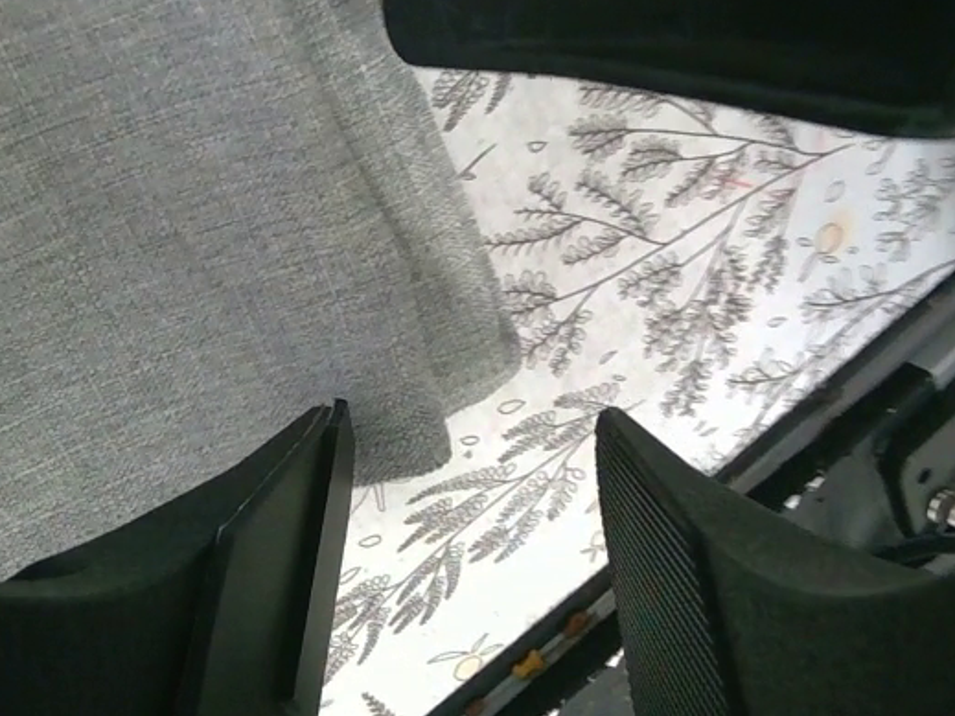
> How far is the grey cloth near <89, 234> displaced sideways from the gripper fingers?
left: 0.069m
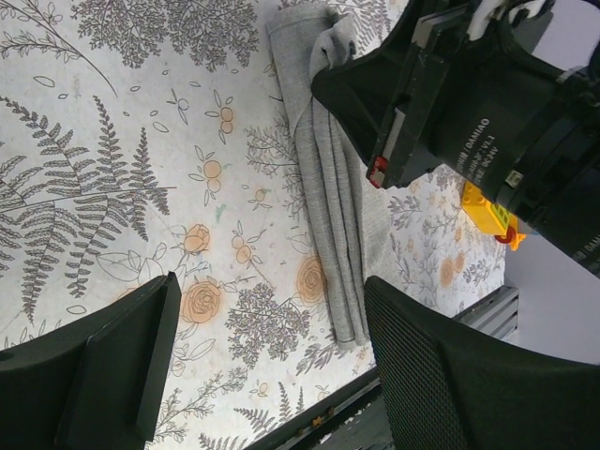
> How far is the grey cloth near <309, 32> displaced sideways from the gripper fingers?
right: 0.025m
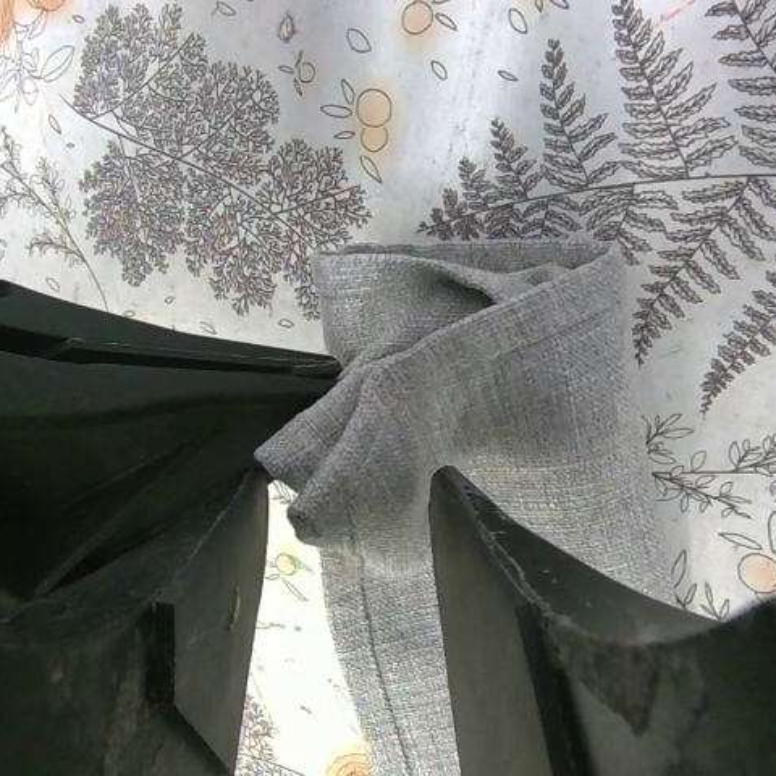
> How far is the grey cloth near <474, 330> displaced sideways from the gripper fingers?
right: 0.025m
